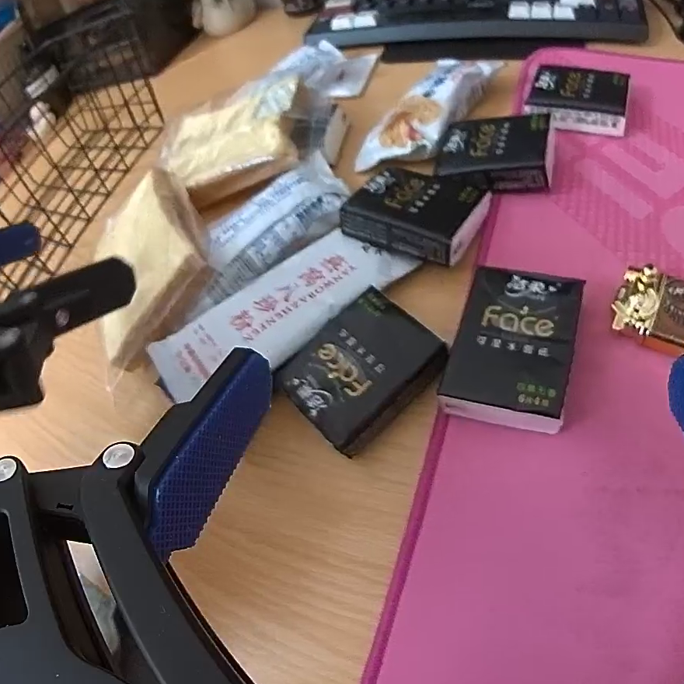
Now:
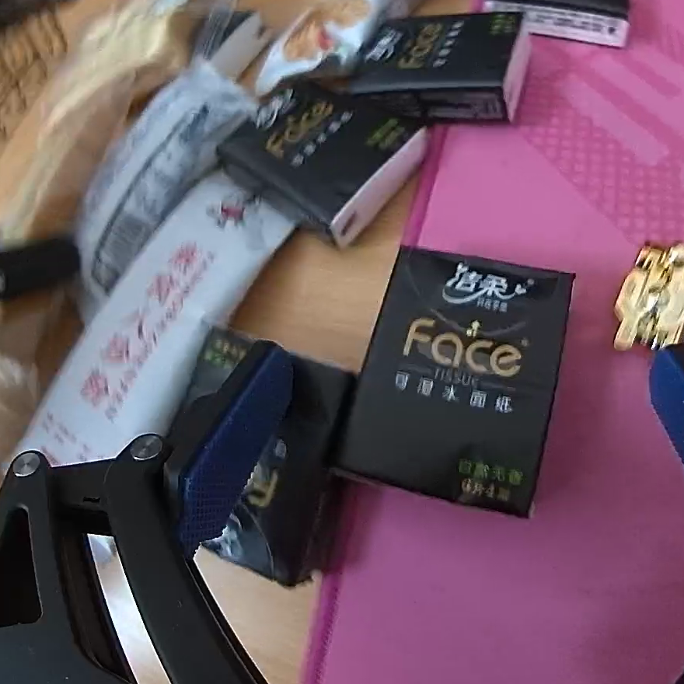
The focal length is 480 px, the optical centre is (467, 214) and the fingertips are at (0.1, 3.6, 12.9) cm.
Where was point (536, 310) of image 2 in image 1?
[562, 300]
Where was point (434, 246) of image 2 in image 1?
[498, 265]
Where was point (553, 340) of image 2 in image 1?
[572, 317]
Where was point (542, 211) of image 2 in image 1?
[566, 247]
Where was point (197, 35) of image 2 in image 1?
[305, 136]
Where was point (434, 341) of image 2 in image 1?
[501, 317]
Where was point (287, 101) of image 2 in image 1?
[388, 178]
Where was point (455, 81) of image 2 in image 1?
[513, 163]
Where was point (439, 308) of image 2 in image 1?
[503, 299]
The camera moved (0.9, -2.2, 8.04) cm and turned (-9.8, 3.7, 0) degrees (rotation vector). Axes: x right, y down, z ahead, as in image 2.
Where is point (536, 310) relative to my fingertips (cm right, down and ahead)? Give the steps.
In image 1: (562, 300)
Lens distortion: small
Corrected for the turn = (562, 300) rotated by (9.8, -3.7, 0) degrees = (529, 217)
Shift in y = 217 - 310 = -93 px
Pixels from centre = 217 - 214 = 3 px
Depth = (focal length * move down - pixels from centre * move ahead) / shift = (480 * (-2.2) - 3 * 8.04) / (-93) = (-1056 - 24.12) / (-93) = -1080.12 / (-93) = 11.6 cm
Right of the camera = (x - centre x) * depth / focal length = (536 - 467) * 11.6 / 480 = 1.7 cm
Down from the camera = (y - centre y) * depth / focal length = (310 - 214) * 11.6 / 480 = 2.3 cm
From the fingertips = (right, down, depth) - fingertips = (1.7, 2.3, 11.6) - (0.1, 3.6, 12.9) = (1.6, -1.3, -1.3) cm
Would the fingertips close on that exact spot? maybe
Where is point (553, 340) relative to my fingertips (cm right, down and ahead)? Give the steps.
In image 1: (572, 317)
Lens distortion: small
Corrected for the turn = (572, 317) rotated by (9.8, -3.7, 0) degrees = (538, 233)
Shift in y = 233 - 340 = -107 px
Pixels from centre = 233 - 214 = 19 px
Depth = (focal length * move down - pixels from centre * move ahead) / shift = (480 * (-2.2) - 19 * 8.04) / (-107) = (-1056 - 152.76) / (-107) = -1208.76 / (-107) = 11.3 cm
Right of the camera ≈ 2.1 cm
Down from the camera ≈ 3.1 cm
From the fingertips = (right, down, depth) - fingertips = (2.1, 3.1, 11.3) - (0.1, 3.6, 12.9) = (2.0, -0.5, -1.6) cm
Would the fingertips close on that exact spot? yes
